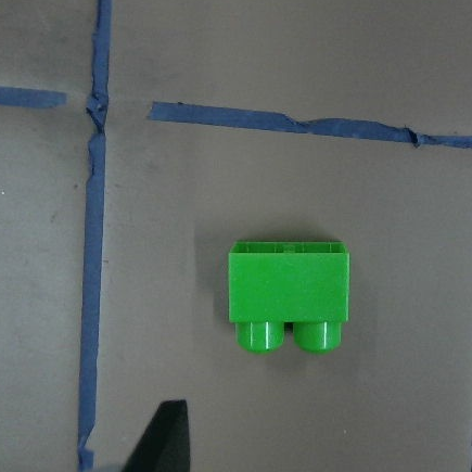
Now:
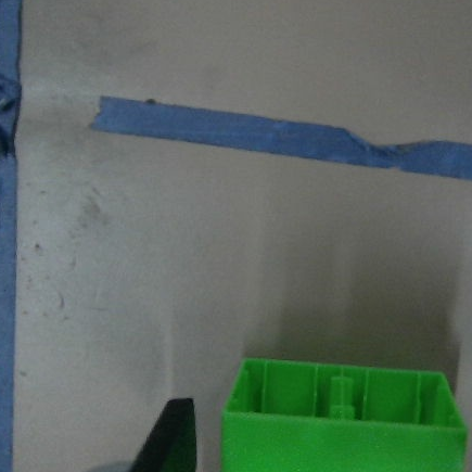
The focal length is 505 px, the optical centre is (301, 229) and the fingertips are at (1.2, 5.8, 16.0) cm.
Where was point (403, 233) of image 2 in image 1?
[314, 168]
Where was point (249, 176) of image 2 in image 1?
[233, 141]
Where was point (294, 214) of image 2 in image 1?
[258, 161]
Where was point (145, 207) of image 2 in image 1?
[178, 161]
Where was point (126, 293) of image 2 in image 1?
[168, 210]
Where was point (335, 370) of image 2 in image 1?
[285, 243]
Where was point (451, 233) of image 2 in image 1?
[339, 166]
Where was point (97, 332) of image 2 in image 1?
[151, 234]
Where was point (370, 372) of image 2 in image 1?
[304, 244]
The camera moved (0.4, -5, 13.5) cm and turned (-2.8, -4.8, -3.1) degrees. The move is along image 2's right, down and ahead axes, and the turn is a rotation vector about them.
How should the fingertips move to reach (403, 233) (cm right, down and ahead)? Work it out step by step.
In image 1: (314, 168)
Lens distortion: small
Corrected for the turn = (314, 168) rotated by (2.8, 4.8, 3.1) degrees = (361, 144)
Disparity in y = 144 - 233 = -89 px
Pixels from centre = 144 - 229 = -85 px
Depth = (focal length * move down - pixels from centre * move ahead) / disparity = (505 * (-5) - (-85) * 13.5) / (-89) = (-2525 - (-1147.5)) / (-89) = -1377.5 / (-89) = 15.5 cm
Right of the camera = (x - centre x) * depth / focal length = (403 - 301) * 15.5 / 505 = 3.1 cm
Down from the camera = (y - centre y) * depth / focal length = (233 - 229) * 15.5 / 505 = 0.1 cm
Offset = (right, down, depth) - fingertips = (3.1, 0.1, 15.5) - (1.2, 5.8, 16.0) = (1.9, -5.7, -0.5) cm
Between the fingers? no
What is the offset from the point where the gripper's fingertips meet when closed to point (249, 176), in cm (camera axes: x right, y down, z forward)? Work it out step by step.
In image 1: (233, 141)
Lens distortion: small
Corrected for the turn = (233, 141) rotated by (2.8, 4.8, 3.1) degrees = (281, 114)
Disparity in y = 114 - 176 = -62 px
Pixels from centre = 114 - 229 = -115 px
Depth = (focal length * move down - pixels from centre * move ahead) / disparity = (505 * (-5) - (-115) * 13.5) / (-62) = (-2525 - (-1552.5)) / (-62) = -972.5 / (-62) = 15.7 cm
Right of the camera = (x - centre x) * depth / focal length = (249 - 301) * 15.7 / 505 = -1.6 cm
Down from the camera = (y - centre y) * depth / focal length = (176 - 229) * 15.7 / 505 = -1.6 cm
Offset = (right, down, depth) - fingertips = (-1.6, -1.6, 15.7) - (1.2, 5.8, 16.0) = (-2.8, -7.4, -0.3) cm
Between the fingers? no
